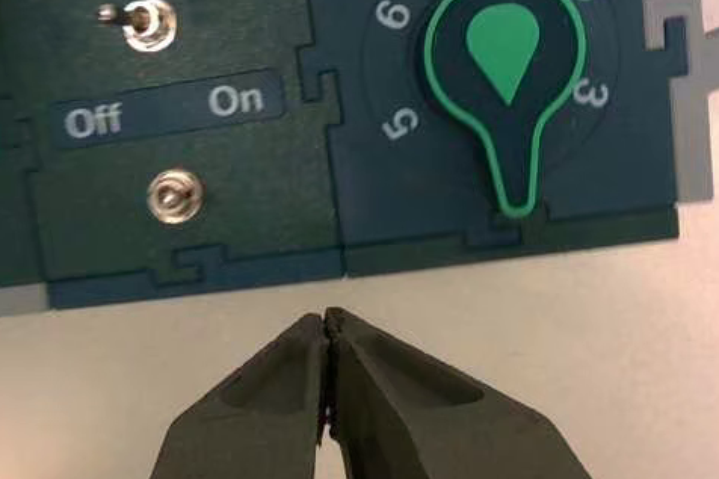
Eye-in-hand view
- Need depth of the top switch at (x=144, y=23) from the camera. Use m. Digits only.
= 0.195
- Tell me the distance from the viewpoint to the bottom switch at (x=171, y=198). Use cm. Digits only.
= 20.2
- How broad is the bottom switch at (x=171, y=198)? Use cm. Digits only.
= 1.8
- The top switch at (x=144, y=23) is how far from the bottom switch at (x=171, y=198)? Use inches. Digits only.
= 2.1
